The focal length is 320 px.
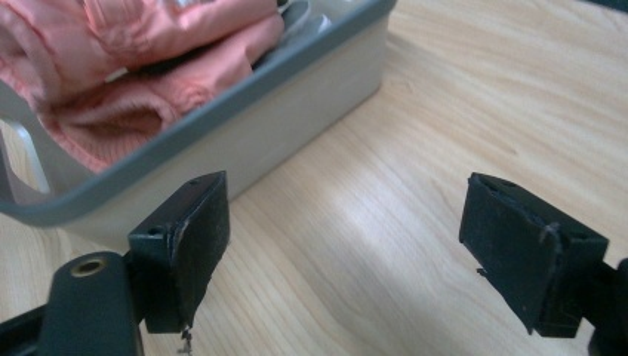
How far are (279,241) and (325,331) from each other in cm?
6.3

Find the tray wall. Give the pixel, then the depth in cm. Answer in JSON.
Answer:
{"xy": [245, 129], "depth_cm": 19.2}

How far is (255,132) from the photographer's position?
7.87 inches

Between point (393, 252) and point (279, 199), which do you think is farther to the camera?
point (279, 199)

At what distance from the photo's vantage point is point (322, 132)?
0.26 metres

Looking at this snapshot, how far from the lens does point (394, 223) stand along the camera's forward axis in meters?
0.21

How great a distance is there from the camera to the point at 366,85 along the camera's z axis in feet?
0.83

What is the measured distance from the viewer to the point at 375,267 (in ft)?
0.64

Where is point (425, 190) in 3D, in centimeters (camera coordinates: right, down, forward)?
(7.6, 0.9, 21.7)

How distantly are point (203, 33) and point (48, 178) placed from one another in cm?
14.1

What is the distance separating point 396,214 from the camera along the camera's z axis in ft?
0.69

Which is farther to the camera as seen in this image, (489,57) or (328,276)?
(489,57)

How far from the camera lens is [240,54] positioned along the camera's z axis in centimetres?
20.6

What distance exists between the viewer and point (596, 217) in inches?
7.53

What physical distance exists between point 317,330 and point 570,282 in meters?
0.14

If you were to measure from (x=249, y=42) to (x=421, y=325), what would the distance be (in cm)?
20.1

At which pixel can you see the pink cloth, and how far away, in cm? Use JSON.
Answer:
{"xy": [139, 51], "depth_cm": 17.6}

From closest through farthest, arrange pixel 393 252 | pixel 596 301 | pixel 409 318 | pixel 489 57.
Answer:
pixel 596 301
pixel 409 318
pixel 393 252
pixel 489 57

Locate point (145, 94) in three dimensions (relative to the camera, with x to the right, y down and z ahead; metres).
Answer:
(-0.095, -0.047, 0.182)
